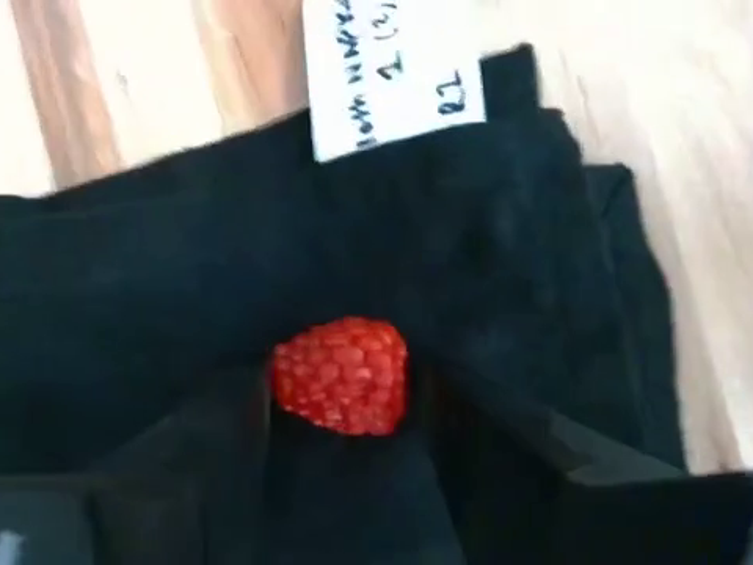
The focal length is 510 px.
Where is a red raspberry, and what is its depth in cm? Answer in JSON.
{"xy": [341, 363], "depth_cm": 9.5}
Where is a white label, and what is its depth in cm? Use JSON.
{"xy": [392, 47], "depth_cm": 10.9}
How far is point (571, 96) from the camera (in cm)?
10.8
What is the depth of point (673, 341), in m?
0.10
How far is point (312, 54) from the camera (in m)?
0.11
